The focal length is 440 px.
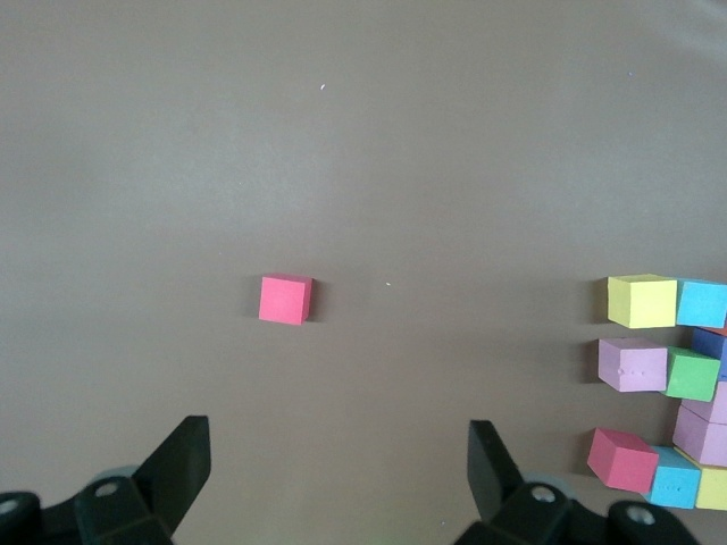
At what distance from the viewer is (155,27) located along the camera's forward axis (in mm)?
617

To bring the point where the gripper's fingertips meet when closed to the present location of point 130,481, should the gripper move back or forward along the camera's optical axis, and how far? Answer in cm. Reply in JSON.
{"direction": "back", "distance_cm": 5.8}

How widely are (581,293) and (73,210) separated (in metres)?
0.762

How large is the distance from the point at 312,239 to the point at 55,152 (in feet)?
1.321

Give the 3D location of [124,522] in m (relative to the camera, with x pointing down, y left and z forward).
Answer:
(0.052, 0.051, 0.092)

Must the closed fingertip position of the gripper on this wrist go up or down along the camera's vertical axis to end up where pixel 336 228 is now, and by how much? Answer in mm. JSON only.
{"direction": "up", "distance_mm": 133}

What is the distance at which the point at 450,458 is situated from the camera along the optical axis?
2.219 ft

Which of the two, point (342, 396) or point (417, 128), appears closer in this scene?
point (417, 128)

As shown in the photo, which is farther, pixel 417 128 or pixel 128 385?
pixel 128 385

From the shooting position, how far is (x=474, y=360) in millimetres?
656

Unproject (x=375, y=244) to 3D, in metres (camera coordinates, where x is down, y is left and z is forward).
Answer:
(-0.047, -0.012, 0.641)

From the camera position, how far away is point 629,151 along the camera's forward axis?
0.611 m

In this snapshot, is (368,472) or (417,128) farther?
(368,472)

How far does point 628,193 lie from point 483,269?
0.753 ft

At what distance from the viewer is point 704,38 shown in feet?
1.934

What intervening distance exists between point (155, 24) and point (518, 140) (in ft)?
1.766

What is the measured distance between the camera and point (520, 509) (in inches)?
3.94

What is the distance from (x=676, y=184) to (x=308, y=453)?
670 mm

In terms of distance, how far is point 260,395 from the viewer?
0.677 meters

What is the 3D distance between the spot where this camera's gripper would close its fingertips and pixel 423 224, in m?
0.499

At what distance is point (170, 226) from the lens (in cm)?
65.1

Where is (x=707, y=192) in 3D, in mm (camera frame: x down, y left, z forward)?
(-120, -479, 614)

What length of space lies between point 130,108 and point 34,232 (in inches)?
9.44

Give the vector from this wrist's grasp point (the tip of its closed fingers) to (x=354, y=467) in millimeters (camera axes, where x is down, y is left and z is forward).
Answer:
(234, 9, 521)

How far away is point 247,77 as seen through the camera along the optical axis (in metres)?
0.620
